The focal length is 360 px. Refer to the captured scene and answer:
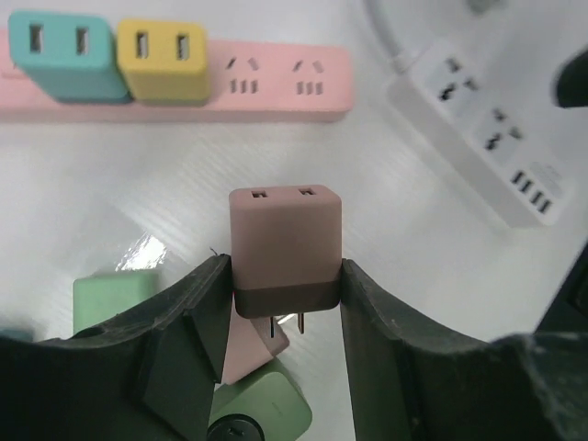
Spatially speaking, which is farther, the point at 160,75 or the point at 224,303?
the point at 160,75

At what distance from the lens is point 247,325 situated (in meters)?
0.213

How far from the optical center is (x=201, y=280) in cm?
11.1

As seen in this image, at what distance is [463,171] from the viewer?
0.905 ft

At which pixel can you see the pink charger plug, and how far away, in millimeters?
[286, 239], 123 millimeters

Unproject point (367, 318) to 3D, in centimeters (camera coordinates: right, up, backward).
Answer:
(1.7, -2.2, -8.5)

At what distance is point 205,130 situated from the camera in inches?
9.38

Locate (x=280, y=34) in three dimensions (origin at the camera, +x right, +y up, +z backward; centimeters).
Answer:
(-1.2, 13.4, -25.3)

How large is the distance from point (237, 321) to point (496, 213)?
0.221 meters

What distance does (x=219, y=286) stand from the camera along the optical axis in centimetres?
11.6

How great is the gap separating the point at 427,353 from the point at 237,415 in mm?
195

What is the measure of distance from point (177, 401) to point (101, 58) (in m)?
0.150

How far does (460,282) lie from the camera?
279 millimetres

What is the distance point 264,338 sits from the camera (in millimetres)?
215

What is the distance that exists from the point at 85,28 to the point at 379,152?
192 millimetres

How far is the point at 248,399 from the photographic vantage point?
21.1 centimetres

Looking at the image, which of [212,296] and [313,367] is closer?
[212,296]

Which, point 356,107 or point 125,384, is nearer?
point 125,384
